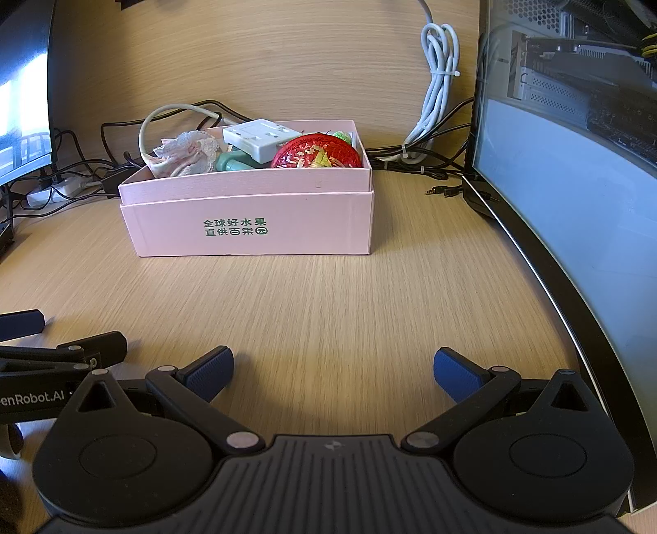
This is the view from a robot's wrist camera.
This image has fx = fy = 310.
**Question:** is point [235, 249] behind the wooden desk @ [329, 296] depth-wise
**Answer:** Yes.

**Question:** In this image, is point [306, 392] over 9 in away from the camera?
**Answer:** No.

**Question:** Say whether point [172, 81] sits closer to the lens than point [356, 291] does.
**Answer:** No.

